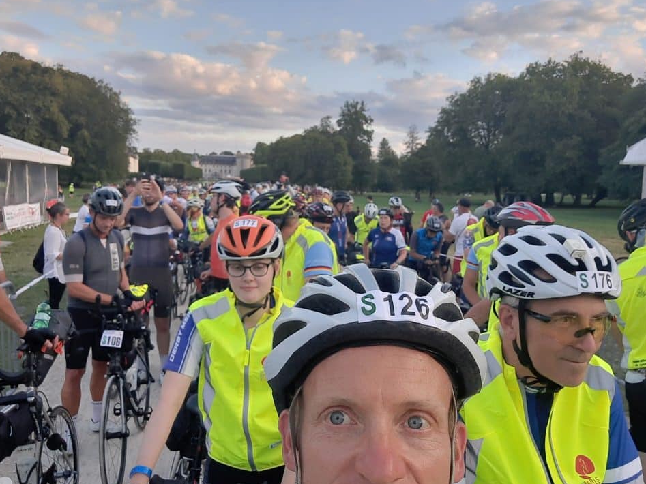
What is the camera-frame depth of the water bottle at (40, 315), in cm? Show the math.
Edge pixels: (46, 302), (37, 329)
Actual span across the view ≈ 20.3 cm
Apparent span = √((46 - 37)² + (329 - 302)²) = 28 px
Focal length ≈ 520 px
Depth = focal length × actual span / apparent span = 520 × 20.3 / 28 = 377.0 cm
